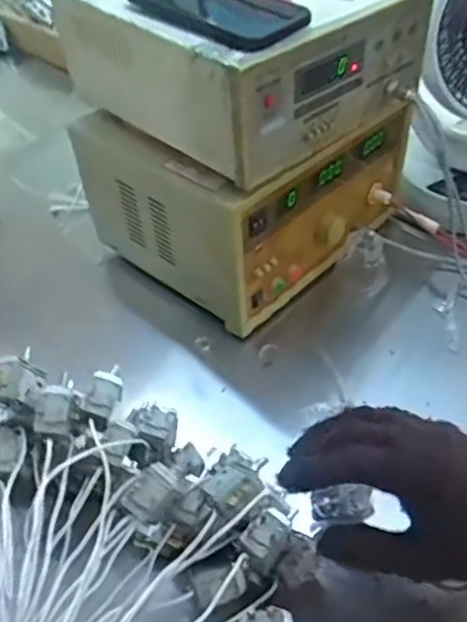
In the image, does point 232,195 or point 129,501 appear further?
point 232,195

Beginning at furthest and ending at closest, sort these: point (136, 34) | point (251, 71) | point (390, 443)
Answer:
point (136, 34), point (251, 71), point (390, 443)

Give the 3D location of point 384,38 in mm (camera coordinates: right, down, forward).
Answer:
(141, -253, 561)

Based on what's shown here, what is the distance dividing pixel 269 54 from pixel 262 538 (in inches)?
14.50

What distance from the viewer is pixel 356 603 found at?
0.49 m

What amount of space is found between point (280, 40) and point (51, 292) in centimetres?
43.7

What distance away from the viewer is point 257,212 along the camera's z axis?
0.57 m

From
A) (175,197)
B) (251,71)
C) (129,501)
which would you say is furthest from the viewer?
(175,197)

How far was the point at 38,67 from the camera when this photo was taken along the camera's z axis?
122.6 cm

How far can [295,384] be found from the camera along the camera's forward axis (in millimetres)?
619

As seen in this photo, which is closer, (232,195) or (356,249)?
(232,195)

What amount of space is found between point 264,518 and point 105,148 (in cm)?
41.7

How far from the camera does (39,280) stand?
0.78 m

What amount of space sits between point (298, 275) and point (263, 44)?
271 mm

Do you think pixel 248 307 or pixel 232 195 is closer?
pixel 232 195

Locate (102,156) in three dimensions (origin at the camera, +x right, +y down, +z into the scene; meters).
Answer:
(-0.136, -0.160, 0.647)

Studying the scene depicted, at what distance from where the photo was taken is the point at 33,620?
1.363 feet

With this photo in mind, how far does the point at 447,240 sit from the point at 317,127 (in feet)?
0.90

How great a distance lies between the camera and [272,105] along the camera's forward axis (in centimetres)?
51.1

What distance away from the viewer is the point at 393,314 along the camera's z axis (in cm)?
67.8

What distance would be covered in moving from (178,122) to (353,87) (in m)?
0.17

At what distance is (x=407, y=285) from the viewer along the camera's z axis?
0.70 m

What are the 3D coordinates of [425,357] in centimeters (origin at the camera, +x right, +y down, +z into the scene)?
(21.2, 5.1, 63.8)
